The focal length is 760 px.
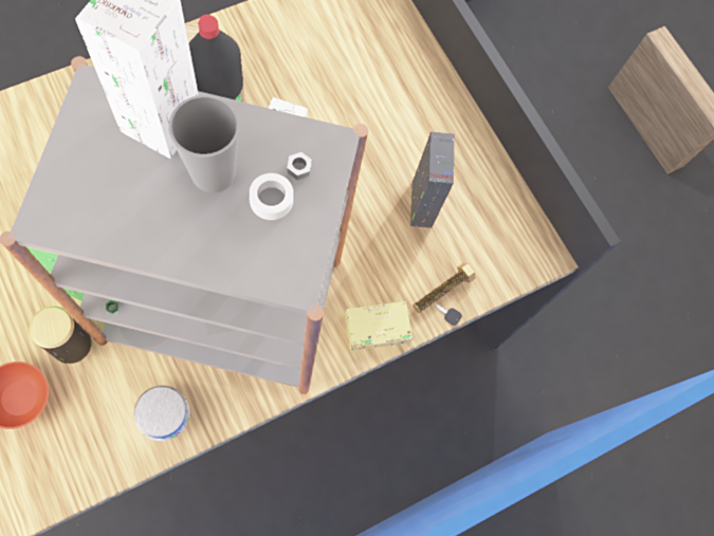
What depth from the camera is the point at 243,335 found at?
43.97 inches

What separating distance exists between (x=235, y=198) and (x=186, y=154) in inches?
4.37

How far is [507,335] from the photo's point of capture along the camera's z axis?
1828mm

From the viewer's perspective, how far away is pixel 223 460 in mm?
1819

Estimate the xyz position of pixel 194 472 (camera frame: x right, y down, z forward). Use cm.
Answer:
(-38.8, 48.7, 180.3)

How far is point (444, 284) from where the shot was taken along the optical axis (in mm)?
1325

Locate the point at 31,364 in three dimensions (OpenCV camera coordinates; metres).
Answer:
(-0.521, 0.154, 1.204)

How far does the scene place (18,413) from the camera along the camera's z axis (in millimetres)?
1205

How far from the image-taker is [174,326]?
1.112m

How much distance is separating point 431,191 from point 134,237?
55.2cm

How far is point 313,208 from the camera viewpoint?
867 millimetres

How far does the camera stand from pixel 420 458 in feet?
6.116

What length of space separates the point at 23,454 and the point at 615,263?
1.548m

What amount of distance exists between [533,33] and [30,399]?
177.8 cm

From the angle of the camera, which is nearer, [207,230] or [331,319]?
[207,230]

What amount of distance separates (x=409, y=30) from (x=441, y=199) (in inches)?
17.39

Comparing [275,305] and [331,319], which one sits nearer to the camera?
[275,305]

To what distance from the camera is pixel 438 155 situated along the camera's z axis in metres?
1.221

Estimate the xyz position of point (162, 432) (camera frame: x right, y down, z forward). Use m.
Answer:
(-0.305, 0.259, 1.186)

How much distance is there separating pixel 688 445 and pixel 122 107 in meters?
1.681
